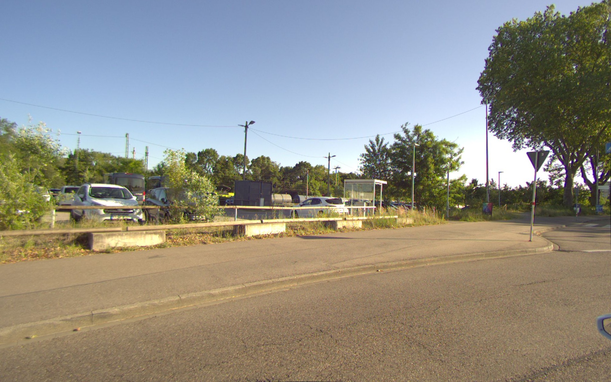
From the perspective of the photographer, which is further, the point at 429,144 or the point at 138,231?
the point at 429,144

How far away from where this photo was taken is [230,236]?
9.28 metres

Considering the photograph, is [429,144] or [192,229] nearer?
[192,229]

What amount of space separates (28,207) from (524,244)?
14.2 m

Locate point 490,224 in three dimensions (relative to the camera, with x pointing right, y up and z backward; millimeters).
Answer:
(9391, -1542, -16109)

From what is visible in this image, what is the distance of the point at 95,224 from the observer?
7.59 metres

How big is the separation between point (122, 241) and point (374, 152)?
1947 cm

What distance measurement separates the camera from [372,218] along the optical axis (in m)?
14.1

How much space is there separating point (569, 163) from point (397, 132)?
29.2m

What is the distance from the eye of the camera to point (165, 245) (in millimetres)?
7636

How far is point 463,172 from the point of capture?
81.9 feet

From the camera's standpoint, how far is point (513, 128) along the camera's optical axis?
141 ft

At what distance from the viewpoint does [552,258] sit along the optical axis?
800cm

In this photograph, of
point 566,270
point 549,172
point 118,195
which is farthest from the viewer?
point 549,172

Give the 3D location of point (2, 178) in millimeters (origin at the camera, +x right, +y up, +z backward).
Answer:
(-7484, 354, -7687)

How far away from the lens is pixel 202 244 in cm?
787

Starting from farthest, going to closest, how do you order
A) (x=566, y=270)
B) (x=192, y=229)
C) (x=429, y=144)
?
(x=429, y=144) → (x=192, y=229) → (x=566, y=270)

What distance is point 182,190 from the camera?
11292 millimetres

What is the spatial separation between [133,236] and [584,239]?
51.4 ft

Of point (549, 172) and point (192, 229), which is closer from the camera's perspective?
point (192, 229)

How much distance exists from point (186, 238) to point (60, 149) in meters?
4.78

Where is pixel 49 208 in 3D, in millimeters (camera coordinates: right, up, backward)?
(-7303, -403, -8849)

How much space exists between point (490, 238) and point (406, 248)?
443cm
